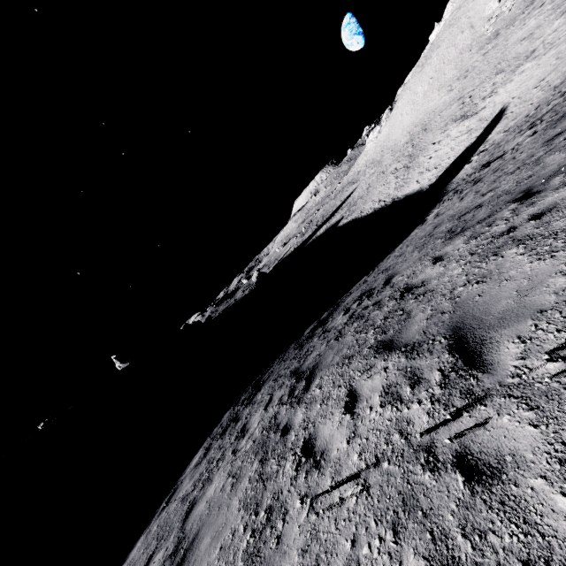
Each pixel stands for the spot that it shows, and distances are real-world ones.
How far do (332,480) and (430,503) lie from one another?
145 centimetres

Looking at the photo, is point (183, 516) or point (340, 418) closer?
point (340, 418)

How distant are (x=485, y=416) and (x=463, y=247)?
4454 millimetres

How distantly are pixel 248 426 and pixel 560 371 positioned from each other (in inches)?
281

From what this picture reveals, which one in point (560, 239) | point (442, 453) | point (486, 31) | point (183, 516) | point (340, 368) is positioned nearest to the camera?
point (442, 453)

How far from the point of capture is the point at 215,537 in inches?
183

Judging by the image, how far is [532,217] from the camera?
4488 millimetres

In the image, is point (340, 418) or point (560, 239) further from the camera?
point (340, 418)

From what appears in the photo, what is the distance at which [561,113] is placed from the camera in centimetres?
977

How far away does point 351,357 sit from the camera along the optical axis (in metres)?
5.79

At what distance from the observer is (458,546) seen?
1.93 metres

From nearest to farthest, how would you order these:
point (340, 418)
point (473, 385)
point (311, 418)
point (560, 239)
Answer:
point (473, 385)
point (560, 239)
point (340, 418)
point (311, 418)

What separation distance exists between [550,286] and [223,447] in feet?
27.7

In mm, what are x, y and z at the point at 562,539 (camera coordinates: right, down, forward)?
(1542, 1420, 1564)

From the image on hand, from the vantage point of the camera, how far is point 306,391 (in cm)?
639

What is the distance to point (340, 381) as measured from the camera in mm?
5301

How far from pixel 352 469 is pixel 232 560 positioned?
229cm

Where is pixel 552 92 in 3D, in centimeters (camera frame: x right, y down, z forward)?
(1552, -1099, 1631)

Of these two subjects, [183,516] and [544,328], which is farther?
[183,516]

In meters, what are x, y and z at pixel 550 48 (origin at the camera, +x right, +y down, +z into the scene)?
(21.95, -19.26, 23.22)

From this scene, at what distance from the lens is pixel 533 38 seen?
27.7 m

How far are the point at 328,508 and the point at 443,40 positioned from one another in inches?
3266

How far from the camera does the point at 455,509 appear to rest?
6.93 ft
